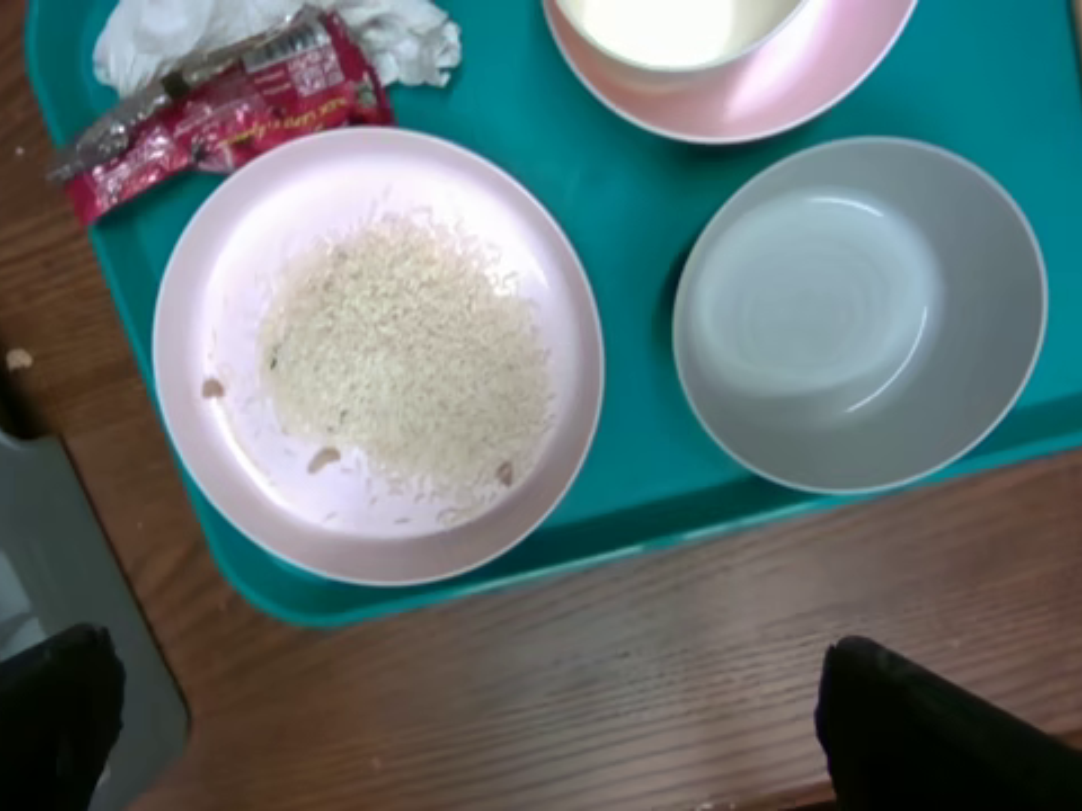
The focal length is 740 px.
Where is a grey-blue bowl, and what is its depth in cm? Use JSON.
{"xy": [859, 314], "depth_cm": 28.5}
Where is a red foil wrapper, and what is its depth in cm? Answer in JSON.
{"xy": [213, 125], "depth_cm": 27.9}
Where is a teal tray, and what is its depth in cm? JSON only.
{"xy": [639, 215], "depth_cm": 29.1}
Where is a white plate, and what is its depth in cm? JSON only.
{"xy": [251, 478], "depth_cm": 32.7}
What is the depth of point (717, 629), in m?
0.324
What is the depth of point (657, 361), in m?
0.302
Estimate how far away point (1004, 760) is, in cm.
6.4
